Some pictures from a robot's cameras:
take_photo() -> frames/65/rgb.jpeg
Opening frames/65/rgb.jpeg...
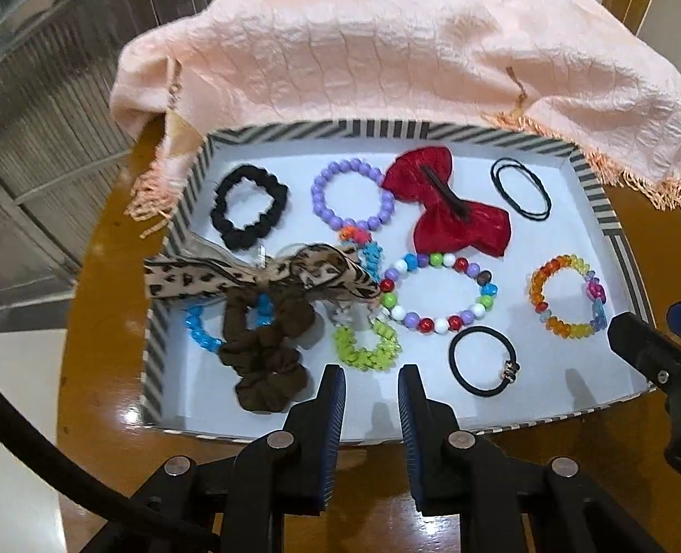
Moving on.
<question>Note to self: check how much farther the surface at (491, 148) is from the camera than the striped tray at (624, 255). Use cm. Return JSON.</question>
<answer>{"estimate_cm": 6.9}</answer>
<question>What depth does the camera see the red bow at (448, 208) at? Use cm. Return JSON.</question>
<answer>{"estimate_cm": 22.7}</answer>
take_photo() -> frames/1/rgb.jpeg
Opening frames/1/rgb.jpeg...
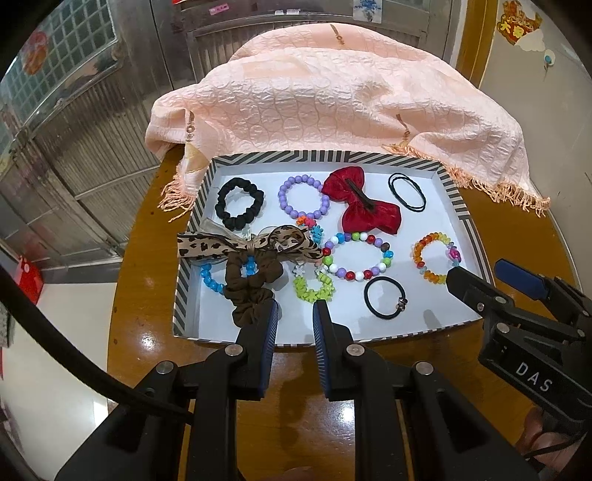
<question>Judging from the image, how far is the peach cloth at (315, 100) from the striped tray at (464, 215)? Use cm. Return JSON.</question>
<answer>{"estimate_cm": 25.4}</answer>
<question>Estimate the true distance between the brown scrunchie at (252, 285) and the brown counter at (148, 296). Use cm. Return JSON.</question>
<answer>{"estimate_cm": 13.9}</answer>
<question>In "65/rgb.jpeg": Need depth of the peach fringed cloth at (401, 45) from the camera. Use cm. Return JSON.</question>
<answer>{"estimate_cm": 24.5}</answer>
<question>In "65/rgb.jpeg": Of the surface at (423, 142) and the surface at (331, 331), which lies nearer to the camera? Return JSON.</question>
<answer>{"estimate": "surface at (331, 331)"}</answer>
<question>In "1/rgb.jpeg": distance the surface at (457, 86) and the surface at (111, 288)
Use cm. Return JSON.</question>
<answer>{"estimate_cm": 178.4}</answer>
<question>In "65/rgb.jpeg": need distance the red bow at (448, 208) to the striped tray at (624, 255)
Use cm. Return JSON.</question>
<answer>{"estimate_cm": 14.7}</answer>
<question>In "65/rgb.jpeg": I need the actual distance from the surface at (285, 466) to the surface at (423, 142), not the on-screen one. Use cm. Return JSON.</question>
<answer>{"estimate_cm": 26.0}</answer>
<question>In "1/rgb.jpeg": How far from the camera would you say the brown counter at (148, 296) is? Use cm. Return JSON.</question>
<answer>{"estimate_cm": 22.3}</answer>
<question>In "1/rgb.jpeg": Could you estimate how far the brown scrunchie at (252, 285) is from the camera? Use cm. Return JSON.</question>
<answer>{"estimate_cm": 20.0}</answer>
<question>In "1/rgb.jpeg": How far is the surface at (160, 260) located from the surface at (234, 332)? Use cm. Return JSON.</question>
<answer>{"estimate_cm": 13.5}</answer>
